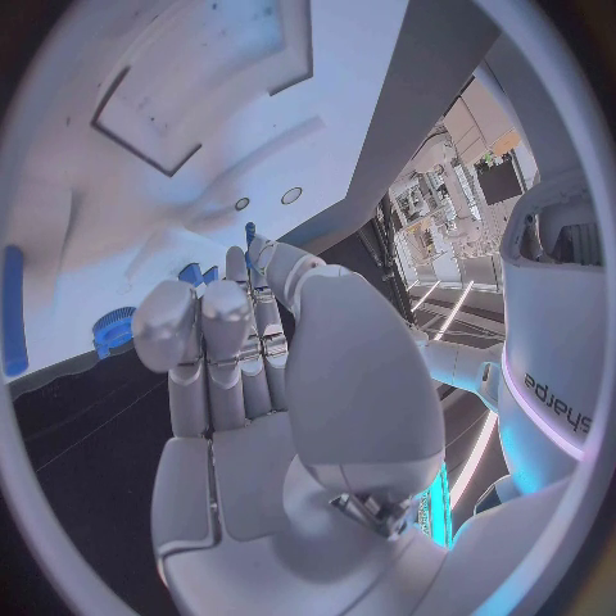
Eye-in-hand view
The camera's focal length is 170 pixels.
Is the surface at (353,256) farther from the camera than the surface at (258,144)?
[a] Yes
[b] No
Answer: a
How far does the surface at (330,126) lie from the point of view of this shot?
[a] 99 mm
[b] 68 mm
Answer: a
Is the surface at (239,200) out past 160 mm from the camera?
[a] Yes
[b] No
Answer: b
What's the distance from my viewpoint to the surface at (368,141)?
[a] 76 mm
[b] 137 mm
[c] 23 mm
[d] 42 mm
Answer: b
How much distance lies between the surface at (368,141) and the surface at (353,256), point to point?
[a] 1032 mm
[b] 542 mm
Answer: b
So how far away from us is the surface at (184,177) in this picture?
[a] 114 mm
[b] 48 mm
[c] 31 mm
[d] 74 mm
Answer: d
